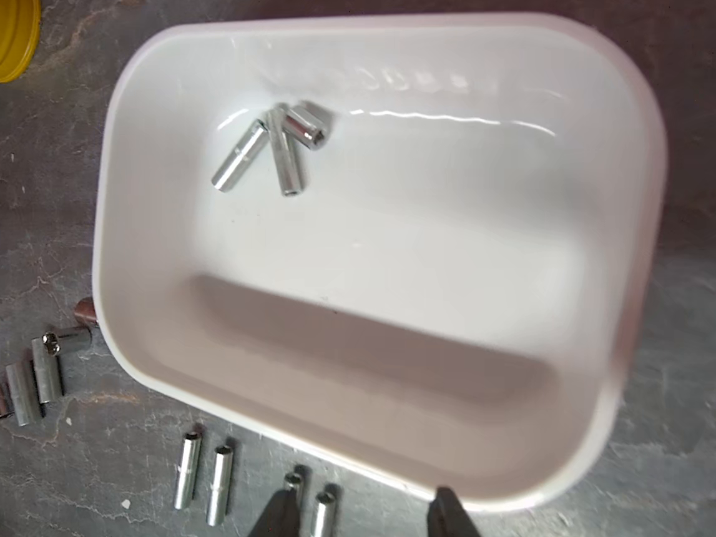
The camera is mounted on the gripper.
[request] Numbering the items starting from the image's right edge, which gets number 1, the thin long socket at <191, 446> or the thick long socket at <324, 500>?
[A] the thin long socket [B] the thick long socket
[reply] B
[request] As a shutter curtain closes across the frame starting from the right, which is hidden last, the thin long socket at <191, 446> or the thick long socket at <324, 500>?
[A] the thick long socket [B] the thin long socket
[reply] B
